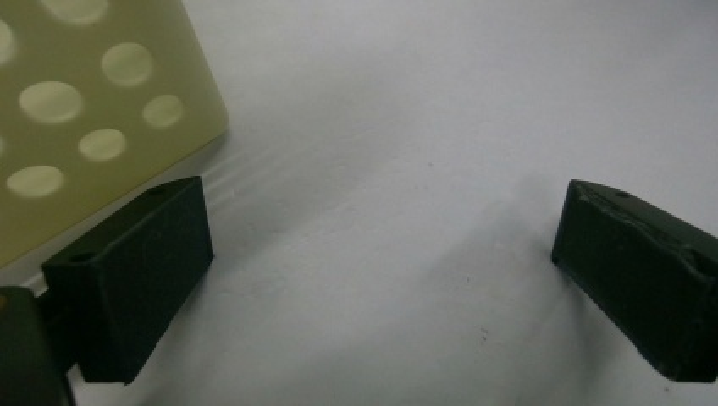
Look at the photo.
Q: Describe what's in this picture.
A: A wrist camera view of two dark gripper fingers over a whitish surface, with part of a pale yellow-green object with round holes at the upper left.
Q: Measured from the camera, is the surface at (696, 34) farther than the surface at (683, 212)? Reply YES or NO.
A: YES
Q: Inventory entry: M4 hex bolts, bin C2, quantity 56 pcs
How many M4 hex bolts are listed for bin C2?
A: Bin C2 is listed with 56 pcs of M4 hex bolts.
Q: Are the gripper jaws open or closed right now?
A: Open
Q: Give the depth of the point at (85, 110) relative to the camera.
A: 77 mm
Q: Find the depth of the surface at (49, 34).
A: 64 mm
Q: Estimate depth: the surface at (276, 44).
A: 127 mm
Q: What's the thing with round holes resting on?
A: A whitish surface
